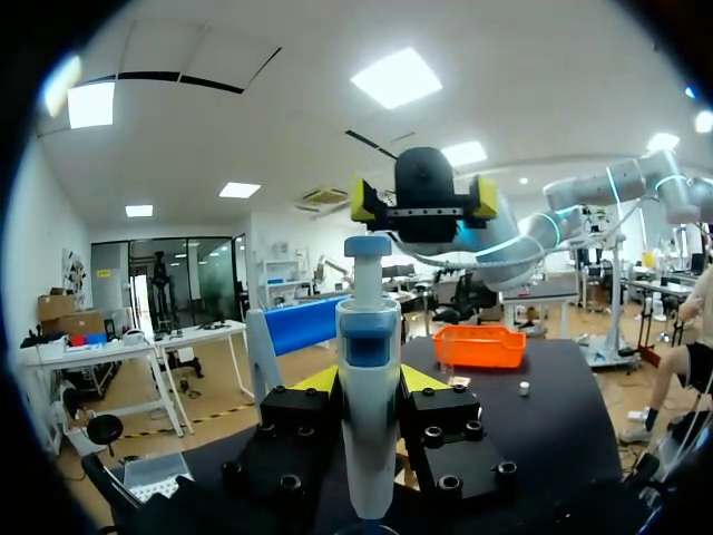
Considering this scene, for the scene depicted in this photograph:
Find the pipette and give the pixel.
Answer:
(368, 367)

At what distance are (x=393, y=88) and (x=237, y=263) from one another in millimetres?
5567

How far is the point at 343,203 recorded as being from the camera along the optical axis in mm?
5072

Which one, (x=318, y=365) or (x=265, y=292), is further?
(x=265, y=292)

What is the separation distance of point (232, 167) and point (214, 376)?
8.952 feet

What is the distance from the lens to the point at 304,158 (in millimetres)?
2812

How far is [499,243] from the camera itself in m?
0.342

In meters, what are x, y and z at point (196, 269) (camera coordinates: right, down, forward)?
(-4.099, -0.228, 4.600)

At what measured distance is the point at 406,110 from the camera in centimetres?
194.8

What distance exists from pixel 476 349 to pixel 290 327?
20.82 inches

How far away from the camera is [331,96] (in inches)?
64.87

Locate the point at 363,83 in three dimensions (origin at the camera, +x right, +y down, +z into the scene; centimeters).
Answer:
(-3.1, -158.6, 143.2)

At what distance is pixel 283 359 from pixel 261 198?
2948 mm

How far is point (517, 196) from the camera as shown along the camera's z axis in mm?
4293

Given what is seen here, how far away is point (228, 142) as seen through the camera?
201.3 cm

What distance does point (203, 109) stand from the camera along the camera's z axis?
4.399 feet

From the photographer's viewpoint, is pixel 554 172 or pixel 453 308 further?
pixel 554 172

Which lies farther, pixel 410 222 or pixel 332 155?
pixel 332 155
